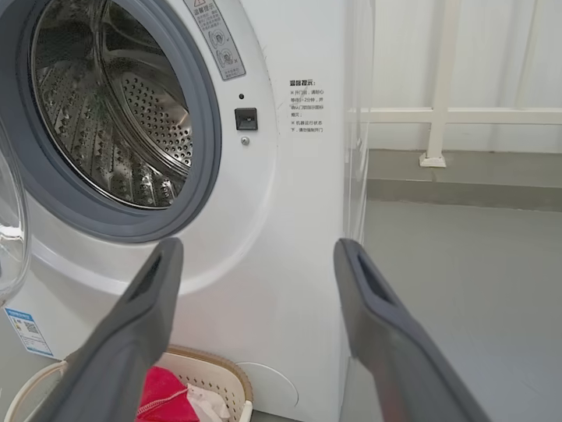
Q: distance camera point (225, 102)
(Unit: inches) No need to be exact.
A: Maybe 14 in.
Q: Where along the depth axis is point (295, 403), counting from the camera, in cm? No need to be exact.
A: Maybe 52 cm.
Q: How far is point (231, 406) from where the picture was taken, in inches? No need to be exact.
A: 20 in or so.
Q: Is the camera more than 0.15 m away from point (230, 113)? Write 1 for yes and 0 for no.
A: 1
